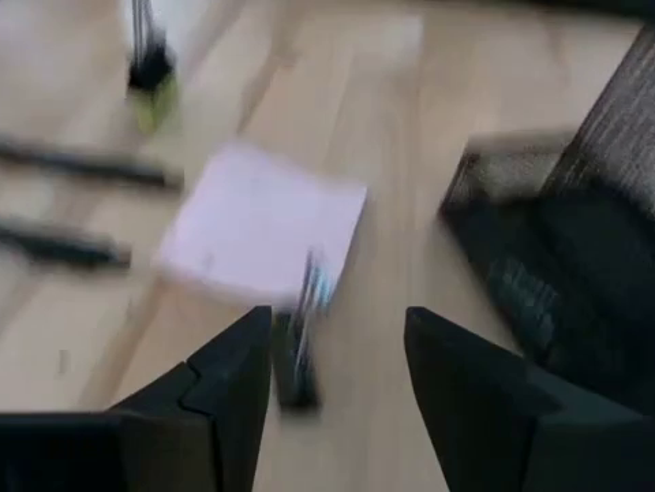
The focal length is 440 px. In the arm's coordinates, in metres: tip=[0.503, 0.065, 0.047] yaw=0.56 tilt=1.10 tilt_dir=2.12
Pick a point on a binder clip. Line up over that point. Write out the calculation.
Binder clip: pixel (295, 320)
Spot straight below the gripper: (320, 407)
Gap right in the image ~ -0.009 m
Gap up in the image ~ 0.027 m
Image right, in the arm's axes = (cos(yaw), sin(yaw)) = (cos(0.56), sin(0.56)) = (0.847, 0.531)
Image up, in the arm's axes = (-sin(yaw), cos(yaw)) = (-0.531, 0.847)
Move = gap right * image right + gap up * image up = -0.009 * (0.847, 0.531) + 0.027 * (-0.531, 0.847) = (-0.022, 0.018) m
Target = tip + move = (0.503, 0.065) + (-0.022, 0.018) = (0.481, 0.083) m
Length of the move = sqrt((-0.022)**2 + 0.018**2) = 0.028 m
Lined up before moving (within 0.02 m)? 0.028 >= 0.02, so no
